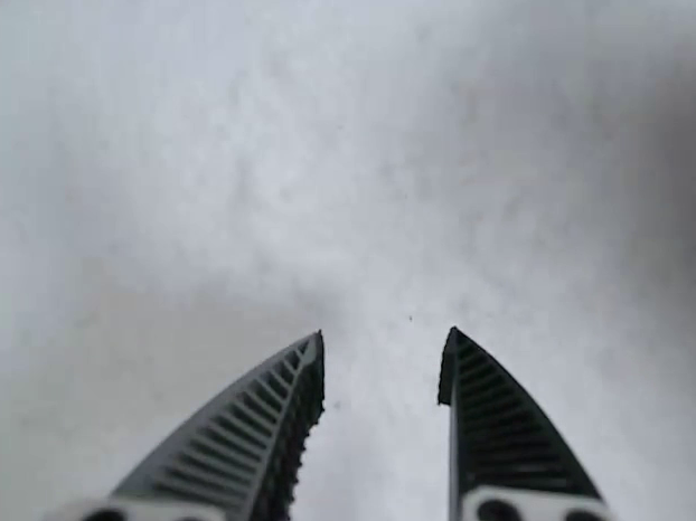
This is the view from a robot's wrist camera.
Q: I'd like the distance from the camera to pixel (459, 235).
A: around 163 millimeters
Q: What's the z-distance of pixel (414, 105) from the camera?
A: around 161 millimeters
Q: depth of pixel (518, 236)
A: around 162 millimeters
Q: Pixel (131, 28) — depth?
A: around 167 millimeters
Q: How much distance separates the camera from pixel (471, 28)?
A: around 158 millimeters
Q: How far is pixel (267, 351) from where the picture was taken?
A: around 171 millimeters
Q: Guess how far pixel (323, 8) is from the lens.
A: around 161 millimeters
